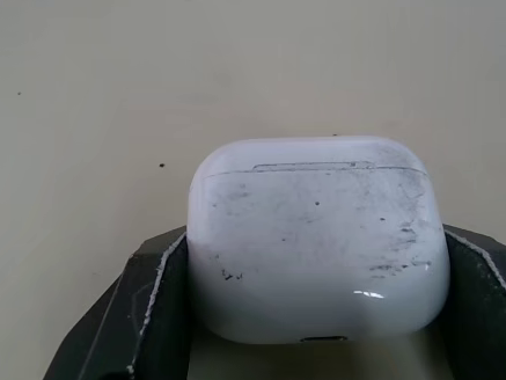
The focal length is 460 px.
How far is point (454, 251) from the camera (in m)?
0.085
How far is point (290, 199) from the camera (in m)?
0.084
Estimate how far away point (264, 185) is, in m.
0.086
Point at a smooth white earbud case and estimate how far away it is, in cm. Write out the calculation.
Position in the image: (316, 242)
Edges: (188, 244), (443, 234)
Span in the image = sqrt((443 - 188)**2 + (244 - 234)**2) = 255 px
Actual span ~ 4.5 cm
Depth = focal length * actual span / span in the image = 460 * 4.5 / 255 = 8.1 cm
